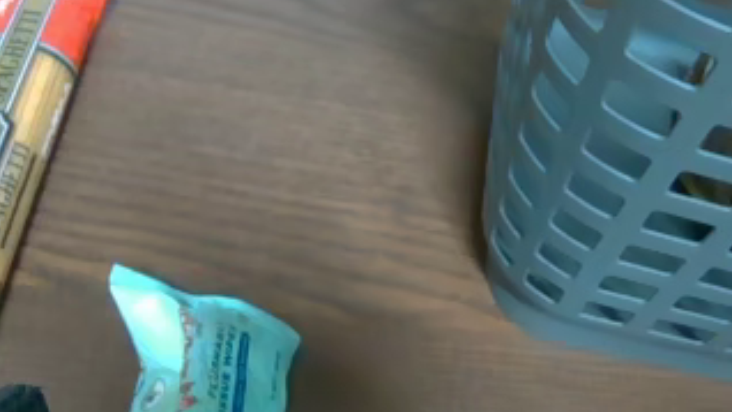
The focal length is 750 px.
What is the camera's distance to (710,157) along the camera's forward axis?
0.22 metres

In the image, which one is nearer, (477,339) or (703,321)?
(703,321)

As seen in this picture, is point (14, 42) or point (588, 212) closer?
point (588, 212)

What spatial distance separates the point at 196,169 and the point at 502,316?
17.3 centimetres

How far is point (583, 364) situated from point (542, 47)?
17.4 centimetres

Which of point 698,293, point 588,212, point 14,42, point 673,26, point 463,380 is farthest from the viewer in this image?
point 14,42

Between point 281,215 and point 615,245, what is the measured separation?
0.17 meters

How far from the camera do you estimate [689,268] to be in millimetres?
279

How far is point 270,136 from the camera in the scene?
414 millimetres

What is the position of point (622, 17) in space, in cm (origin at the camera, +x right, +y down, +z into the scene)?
(7.2, -5.3, 20.3)

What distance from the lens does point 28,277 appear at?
0.34 m

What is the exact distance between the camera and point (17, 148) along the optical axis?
35.4 cm

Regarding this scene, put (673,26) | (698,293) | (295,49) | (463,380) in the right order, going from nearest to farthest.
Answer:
(673,26)
(698,293)
(463,380)
(295,49)

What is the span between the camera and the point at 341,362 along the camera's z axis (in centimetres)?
33.9

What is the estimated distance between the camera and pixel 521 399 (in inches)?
13.38

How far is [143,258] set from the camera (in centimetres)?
35.7

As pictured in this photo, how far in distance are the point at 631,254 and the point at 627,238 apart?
0.137ft

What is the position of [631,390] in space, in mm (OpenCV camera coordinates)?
(126, 87, 349)

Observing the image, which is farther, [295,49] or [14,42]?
[295,49]

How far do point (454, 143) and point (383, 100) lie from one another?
51mm

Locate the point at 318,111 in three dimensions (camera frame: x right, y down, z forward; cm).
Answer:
(-2.6, -5.4, 43.1)

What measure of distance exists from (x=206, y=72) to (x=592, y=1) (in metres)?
0.27

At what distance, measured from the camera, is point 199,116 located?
416 millimetres
